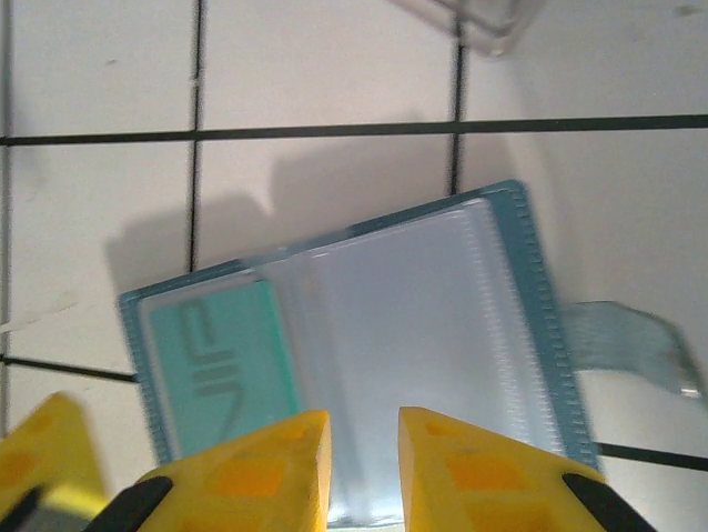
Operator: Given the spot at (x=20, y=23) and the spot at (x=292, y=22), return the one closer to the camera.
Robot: Looks like the spot at (x=292, y=22).
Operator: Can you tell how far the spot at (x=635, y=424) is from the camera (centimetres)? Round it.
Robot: Close to 13 centimeters.
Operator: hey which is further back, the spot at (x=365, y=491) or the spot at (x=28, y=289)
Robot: That's the spot at (x=28, y=289).
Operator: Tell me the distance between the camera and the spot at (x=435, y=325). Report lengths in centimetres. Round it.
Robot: Roughly 15 centimeters.
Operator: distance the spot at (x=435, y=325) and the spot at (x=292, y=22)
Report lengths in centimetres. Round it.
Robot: About 12 centimeters, straight-line.
